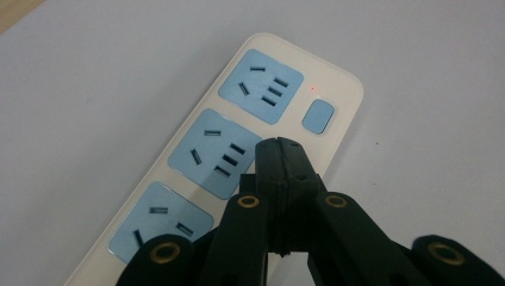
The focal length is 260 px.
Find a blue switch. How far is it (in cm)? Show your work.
Position in the image: (319, 113)
Edge pixels: (308, 111), (328, 122)
Span in the image = √((328 − 308)² + (122 − 111)²) = 23 px
True span ≈ 1.1 cm
Depth = focal length × true span / span in the image = 260 × 1.1 / 23 = 12.4 cm
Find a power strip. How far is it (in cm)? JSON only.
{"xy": [281, 94], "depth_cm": 13.2}
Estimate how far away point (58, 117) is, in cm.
15.7
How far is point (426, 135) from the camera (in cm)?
15.8
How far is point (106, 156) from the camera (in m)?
0.15
